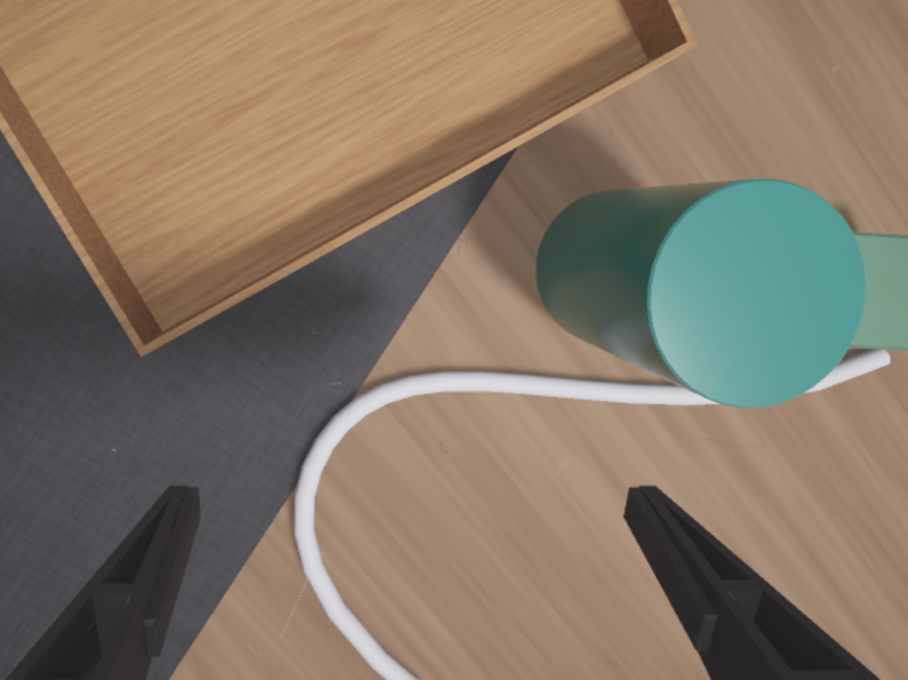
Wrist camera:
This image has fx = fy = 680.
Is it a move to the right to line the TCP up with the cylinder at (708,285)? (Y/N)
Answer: Y
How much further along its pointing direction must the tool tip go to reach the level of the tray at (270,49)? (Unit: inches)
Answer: 4.7in
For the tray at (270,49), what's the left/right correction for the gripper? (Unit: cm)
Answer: left 3.5cm
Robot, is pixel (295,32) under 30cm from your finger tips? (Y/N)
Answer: Y
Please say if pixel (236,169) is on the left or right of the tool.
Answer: left
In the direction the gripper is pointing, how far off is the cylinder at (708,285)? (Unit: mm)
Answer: 38mm
